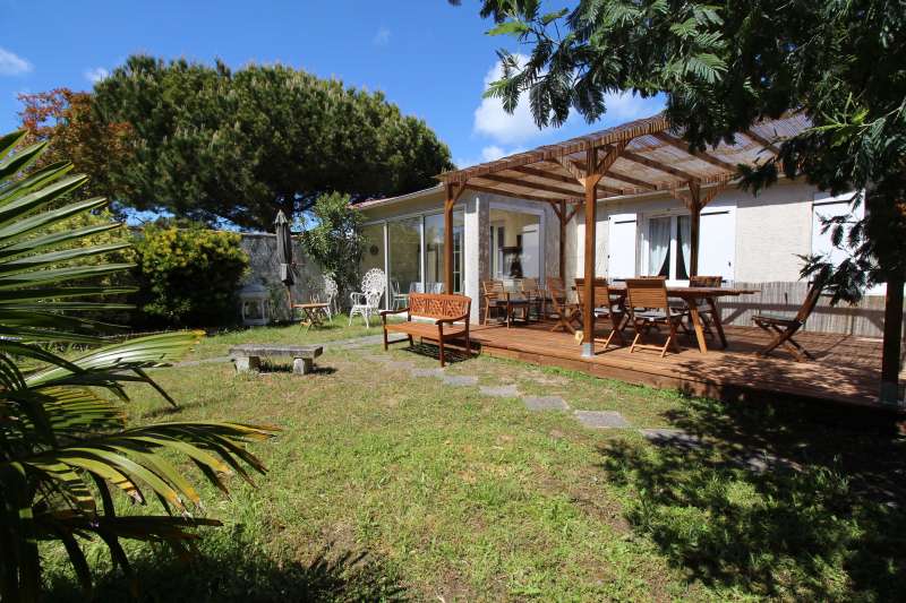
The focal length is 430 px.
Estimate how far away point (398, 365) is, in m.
5.984
